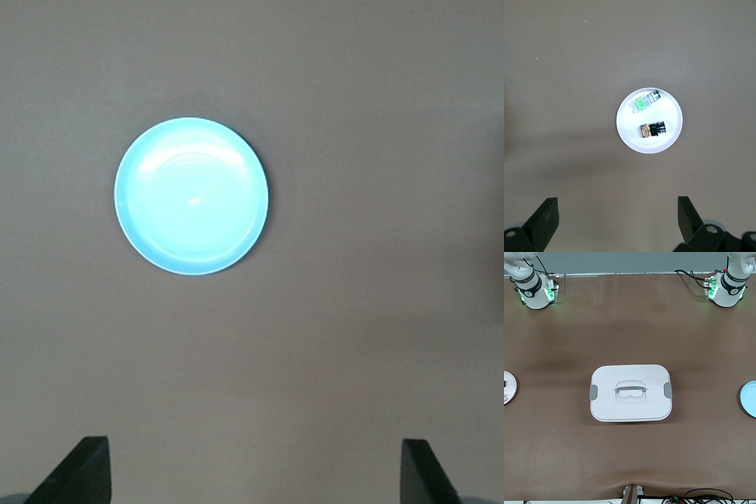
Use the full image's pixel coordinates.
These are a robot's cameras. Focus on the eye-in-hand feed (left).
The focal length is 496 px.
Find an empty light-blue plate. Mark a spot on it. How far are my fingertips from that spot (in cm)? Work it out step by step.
Where the fingertips would meet: at (254, 466), depth ≈ 16.4 cm
Empty light-blue plate: at (191, 197), depth ≈ 60.2 cm
Forward = object depth - fingertip depth = 60.2 - 16.4 = 43.8 cm
Right of the fingertips ≈ -10.4 cm
Down from the fingertips ≈ -16.3 cm
Distance = √(forward² + right² + down²) = √(43.8² + (-10.4)² + (-16.3)²) = 47.9 cm
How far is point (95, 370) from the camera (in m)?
0.65
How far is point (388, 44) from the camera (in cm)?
56.4
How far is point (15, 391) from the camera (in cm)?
66.5
